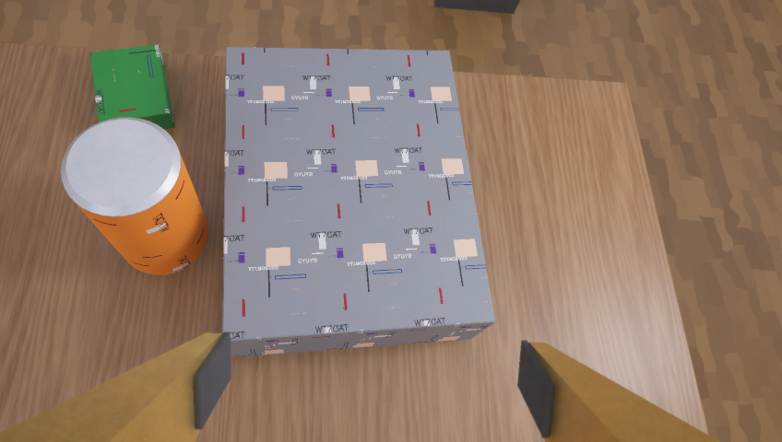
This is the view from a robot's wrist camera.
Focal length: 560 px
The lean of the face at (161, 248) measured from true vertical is 0°.
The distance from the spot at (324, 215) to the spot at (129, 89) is 0.204 meters.
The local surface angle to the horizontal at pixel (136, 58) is 0°.
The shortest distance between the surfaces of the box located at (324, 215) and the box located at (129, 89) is 0.048 meters.
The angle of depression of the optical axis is 66°.
